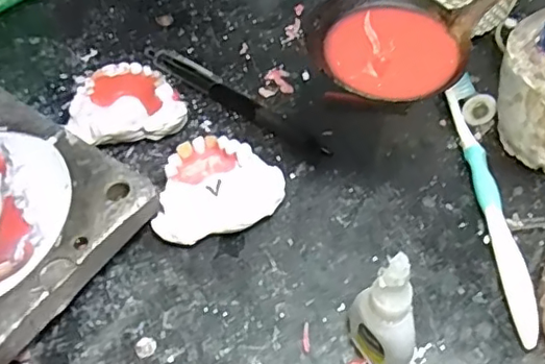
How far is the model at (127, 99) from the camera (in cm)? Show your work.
Edges: (67, 123), (188, 110)
Actual span across the view ≈ 7.2 cm
Span in pixels = √((188 − 67)² + (123 − 110)²) = 122 px
Focal length ≈ 610 px
Depth = focal length × actual span ÷ span in pixels = 610 × 7.2 ÷ 122 = 36.0 cm
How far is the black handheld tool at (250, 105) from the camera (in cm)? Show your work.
Edges: (154, 51), (326, 155)
Actual span across the view ≈ 12.4 cm
Span in pixels = √((326 − 154)² + (155 − 51)²) = 201 px
Depth = focal length × actual span ÷ span in pixels = 610 × 12.4 ÷ 201 = 37.6 cm
